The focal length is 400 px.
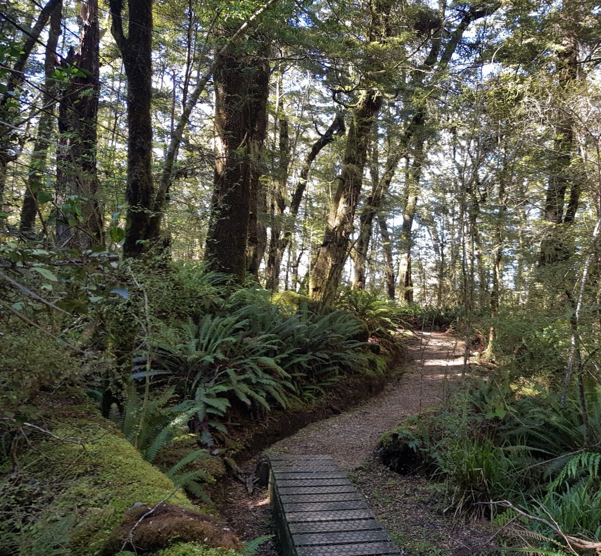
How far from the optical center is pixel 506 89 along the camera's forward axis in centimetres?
595

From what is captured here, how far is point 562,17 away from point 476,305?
607 cm

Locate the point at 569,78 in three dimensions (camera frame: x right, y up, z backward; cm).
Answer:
(437, 325, -658)

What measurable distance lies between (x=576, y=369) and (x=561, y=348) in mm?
434

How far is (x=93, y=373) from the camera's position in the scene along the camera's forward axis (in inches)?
138

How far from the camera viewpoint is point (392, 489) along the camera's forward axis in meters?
4.56

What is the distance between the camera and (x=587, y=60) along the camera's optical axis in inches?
249

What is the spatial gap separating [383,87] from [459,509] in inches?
308

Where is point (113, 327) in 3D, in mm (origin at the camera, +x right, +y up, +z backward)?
(-1559, -411, -3371)

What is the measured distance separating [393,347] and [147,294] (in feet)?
27.5

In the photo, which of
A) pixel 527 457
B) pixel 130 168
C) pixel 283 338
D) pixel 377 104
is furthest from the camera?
pixel 377 104

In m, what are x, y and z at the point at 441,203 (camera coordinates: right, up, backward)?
(2.77, 1.47, -7.98)

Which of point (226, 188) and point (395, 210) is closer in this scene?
point (226, 188)

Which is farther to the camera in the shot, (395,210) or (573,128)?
(395,210)

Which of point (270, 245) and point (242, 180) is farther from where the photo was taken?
point (270, 245)

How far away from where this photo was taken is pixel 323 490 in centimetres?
378

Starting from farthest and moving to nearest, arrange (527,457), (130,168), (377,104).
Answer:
(377,104) → (130,168) → (527,457)

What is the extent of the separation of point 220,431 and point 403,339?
27.8ft

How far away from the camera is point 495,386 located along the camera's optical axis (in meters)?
5.14

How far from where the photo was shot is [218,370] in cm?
567

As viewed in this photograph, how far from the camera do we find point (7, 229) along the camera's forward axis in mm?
1733

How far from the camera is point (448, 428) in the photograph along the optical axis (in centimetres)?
489

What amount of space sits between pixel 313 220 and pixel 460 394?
37.6ft
